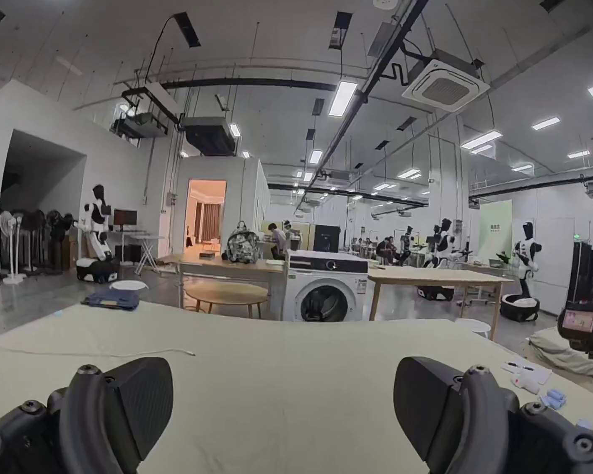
Q: Let me know whether the cover at (277, 360) is farther from the camera than 0.93 meters.
A. No
B. Yes
A: A
Q: Give me the depth of the spot at pixel (114, 227).
A. 4.45 meters
B. 7.18 meters
A: A
Q: Report the depth value at the spot at pixel (187, 367).
A. 0.59 meters
B. 0.96 meters
A: A
Q: Which is at a greater distance from the camera, the spot at pixel (77, 311) or the spot at pixel (194, 187)?
A. the spot at pixel (77, 311)
B. the spot at pixel (194, 187)
A: B
Q: Is the spot at pixel (416, 145) nearer to the point the photo was taken from than the spot at pixel (148, 124)?
A. Yes
B. No
A: B
Q: Judging from the image, how far is the spot at pixel (114, 227) from the cover at (277, 360)?
A. 8.09 meters
B. 5.60 meters
A: B
